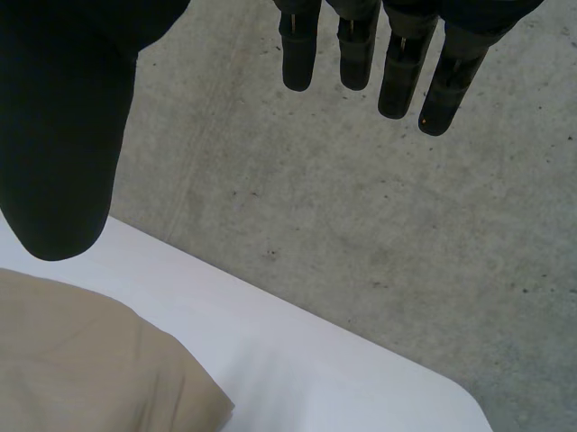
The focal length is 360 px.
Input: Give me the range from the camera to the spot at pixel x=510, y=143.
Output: About 22.8 in
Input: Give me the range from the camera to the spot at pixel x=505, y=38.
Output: About 21.8 in
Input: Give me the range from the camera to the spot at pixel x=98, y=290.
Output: About 20.0 in
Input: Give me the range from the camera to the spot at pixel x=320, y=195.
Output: About 25.6 in
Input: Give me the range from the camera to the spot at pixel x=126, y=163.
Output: About 28.0 in
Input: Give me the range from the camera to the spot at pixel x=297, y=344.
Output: About 22.6 in
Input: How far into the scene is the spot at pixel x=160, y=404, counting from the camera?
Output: About 13.8 in
